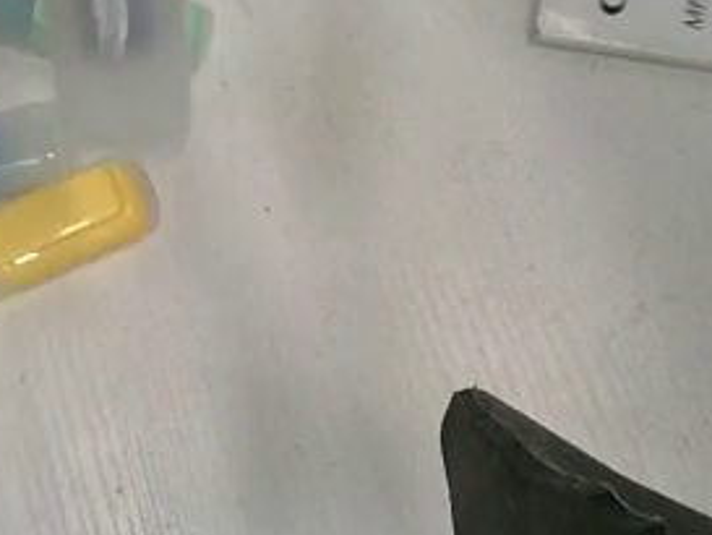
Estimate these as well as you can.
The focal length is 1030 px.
Prompt: What depth would a depth sensor at the camera report for point column 220, row 444?
[A] 10.7 inches
[B] 23.0 inches
Response: [A] 10.7 inches

Prompt: Is it more than 24 inches from the camera to point column 619, row 19?
[A] Yes
[B] No
Response: [B] No

Prompt: Estimate how far from the lens point column 611, row 144 is.
[A] 11.1 inches
[B] 23.7 inches
Response: [A] 11.1 inches

Prompt: Estimate how far from the lens point column 366, row 515 is.
[A] 10.6 inches
[B] 17.1 inches
Response: [A] 10.6 inches

Prompt: Report the depth value at point column 76, row 144.
[A] 85.0 inches
[B] 11.2 inches
[C] 43.2 inches
[D] 22.0 inches
Response: [B] 11.2 inches

